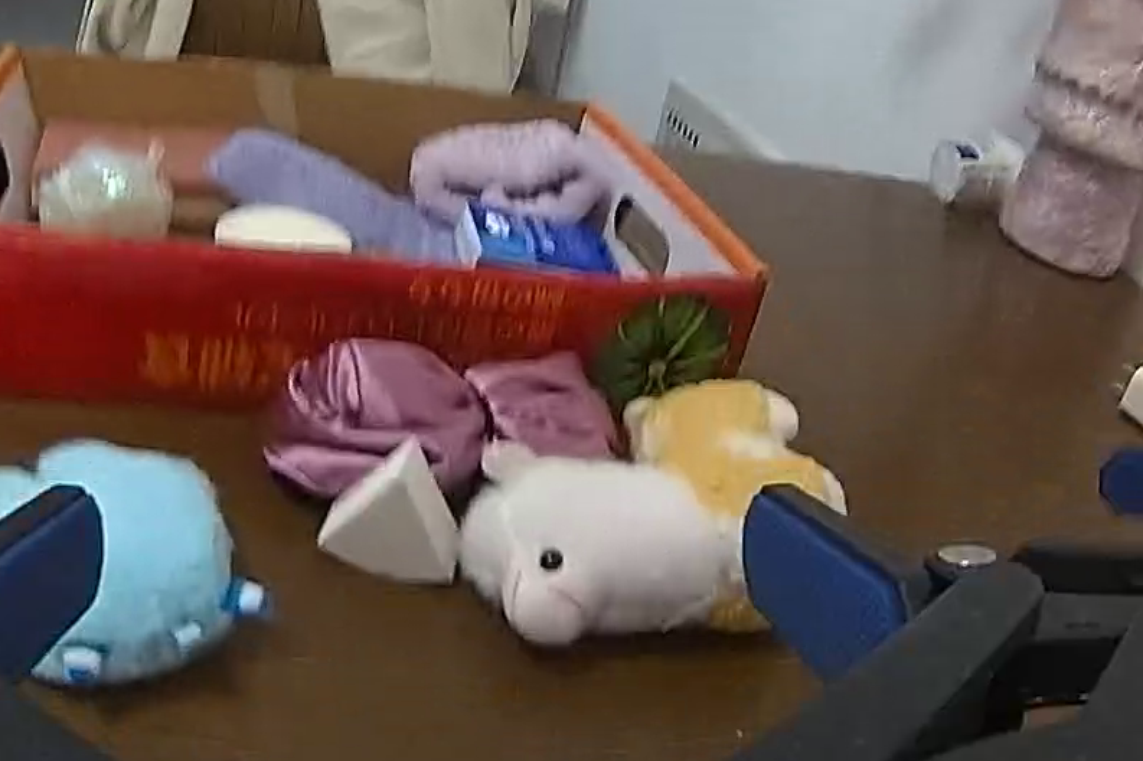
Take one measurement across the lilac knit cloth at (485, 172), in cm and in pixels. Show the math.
Physical span ≈ 9.9 cm
Opposite edges: (411, 172), (600, 172)
Span in the image = 600 − 411 = 189 px
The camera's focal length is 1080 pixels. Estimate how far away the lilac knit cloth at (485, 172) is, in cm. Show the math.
Depth = focal length × physical span ÷ span in the image = 1080 × 9.9 ÷ 189 = 56.6 cm
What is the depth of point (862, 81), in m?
1.17
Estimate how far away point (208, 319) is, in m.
0.37
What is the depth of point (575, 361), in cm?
39.6
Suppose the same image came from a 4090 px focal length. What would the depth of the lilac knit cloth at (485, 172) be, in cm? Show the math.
Depth = focal length × physical span ÷ span in the image = 4090 × 9.9 ÷ 189 = 214.2 cm
